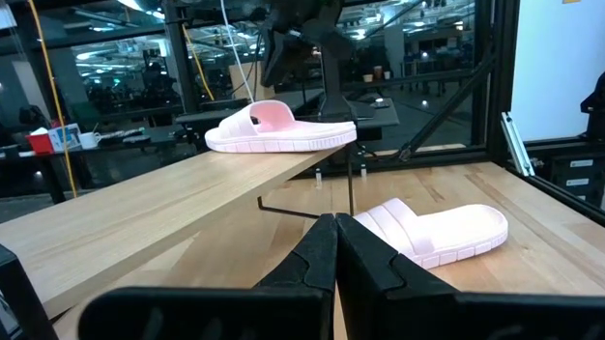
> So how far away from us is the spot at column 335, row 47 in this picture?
38.3 centimeters
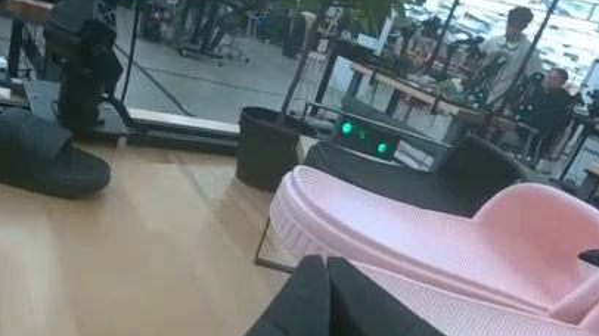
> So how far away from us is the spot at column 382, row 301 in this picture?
8.0 centimeters
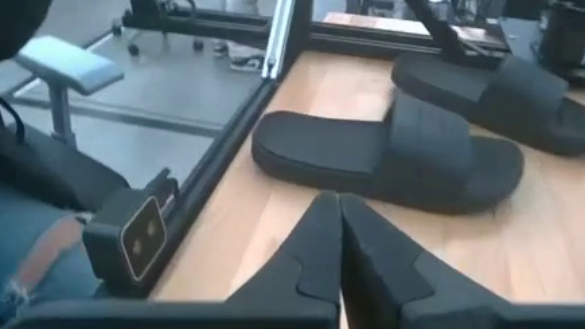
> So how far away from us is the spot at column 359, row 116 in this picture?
48.4 centimeters
